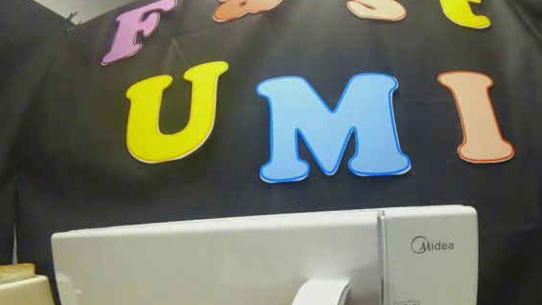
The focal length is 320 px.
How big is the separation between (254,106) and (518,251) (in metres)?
0.714

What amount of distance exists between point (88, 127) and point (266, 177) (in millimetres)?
601

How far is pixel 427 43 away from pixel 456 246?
2.593 feet

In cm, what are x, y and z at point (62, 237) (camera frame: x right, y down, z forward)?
(-19.3, 6.9, 23.5)

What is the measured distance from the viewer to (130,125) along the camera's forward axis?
82.4cm

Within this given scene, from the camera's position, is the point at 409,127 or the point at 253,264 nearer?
the point at 253,264

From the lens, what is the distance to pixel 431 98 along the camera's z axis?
2.256 ft

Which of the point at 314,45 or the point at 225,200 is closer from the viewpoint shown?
the point at 225,200

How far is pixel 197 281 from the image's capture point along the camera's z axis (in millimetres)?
159

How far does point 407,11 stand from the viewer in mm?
829

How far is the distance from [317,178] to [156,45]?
2.422 feet

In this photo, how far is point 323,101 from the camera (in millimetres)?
728

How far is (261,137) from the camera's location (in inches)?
28.40

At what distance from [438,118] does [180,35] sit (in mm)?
800

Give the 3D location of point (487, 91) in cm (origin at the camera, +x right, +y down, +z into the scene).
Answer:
(53.1, -22.5, 67.5)

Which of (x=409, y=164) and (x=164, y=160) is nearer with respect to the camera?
(x=409, y=164)

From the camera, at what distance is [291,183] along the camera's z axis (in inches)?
26.21

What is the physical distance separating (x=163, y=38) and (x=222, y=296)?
1021mm

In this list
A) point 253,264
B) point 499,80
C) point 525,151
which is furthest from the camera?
point 499,80

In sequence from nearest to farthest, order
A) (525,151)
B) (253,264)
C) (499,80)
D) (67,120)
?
(253,264) < (525,151) < (499,80) < (67,120)

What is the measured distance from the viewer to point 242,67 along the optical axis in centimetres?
81.8

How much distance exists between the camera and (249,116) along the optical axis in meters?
0.749

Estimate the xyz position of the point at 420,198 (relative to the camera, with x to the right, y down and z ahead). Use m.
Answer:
(0.309, 0.096, 0.600)
